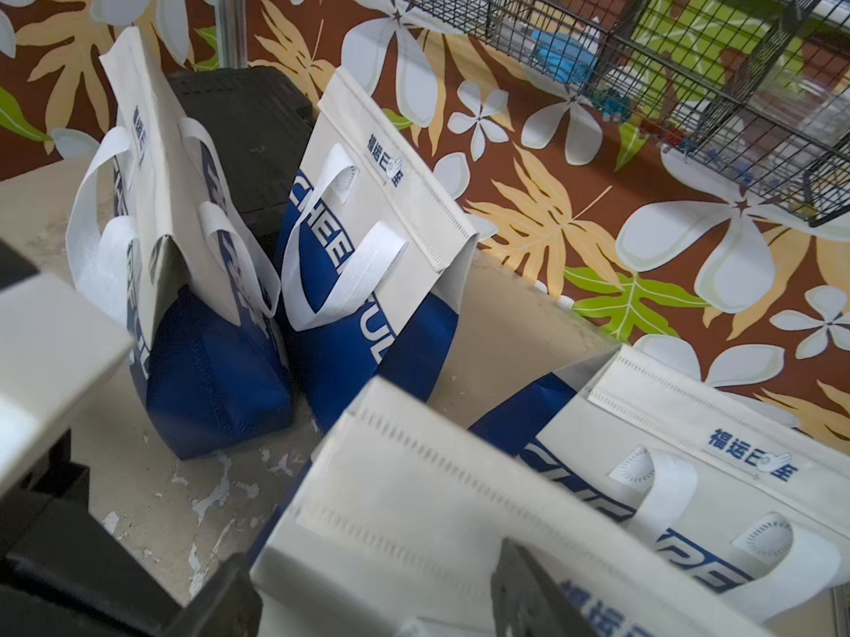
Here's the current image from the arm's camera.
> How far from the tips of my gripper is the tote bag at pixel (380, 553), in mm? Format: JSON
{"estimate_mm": 6}
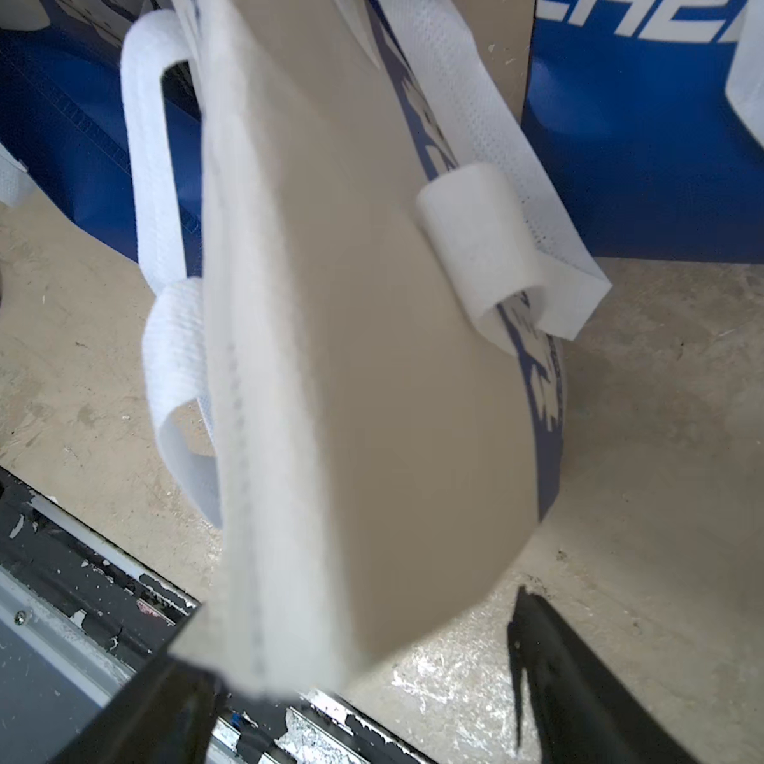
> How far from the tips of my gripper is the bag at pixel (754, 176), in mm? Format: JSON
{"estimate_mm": 243}
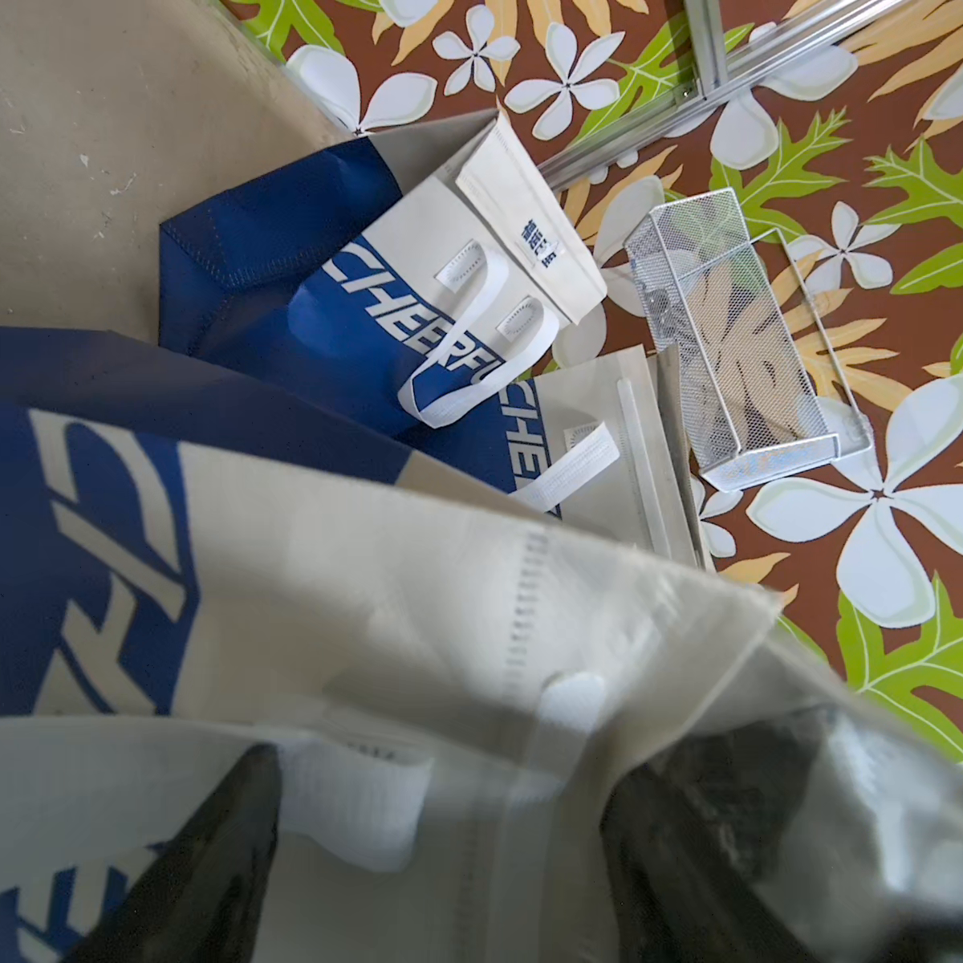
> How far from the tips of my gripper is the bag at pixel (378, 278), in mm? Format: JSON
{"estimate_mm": 257}
